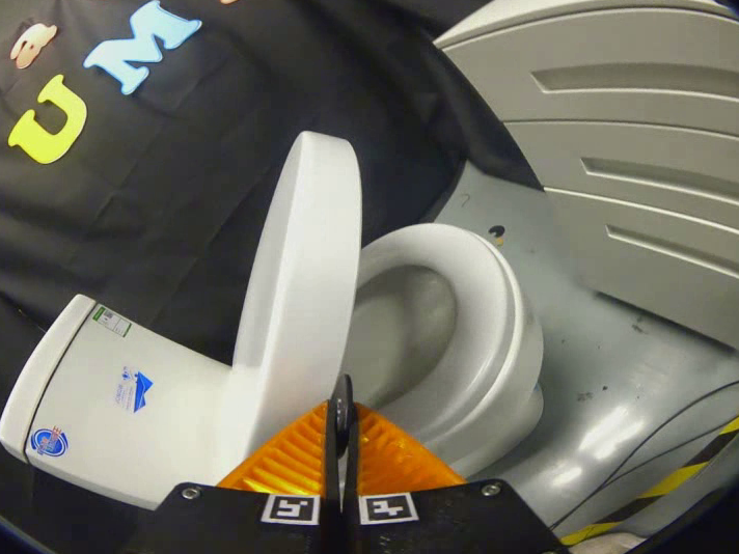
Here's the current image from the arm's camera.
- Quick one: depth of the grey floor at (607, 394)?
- 45.5 cm.
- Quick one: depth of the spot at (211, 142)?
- 86.1 cm.
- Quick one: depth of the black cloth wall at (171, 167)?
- 85.2 cm.
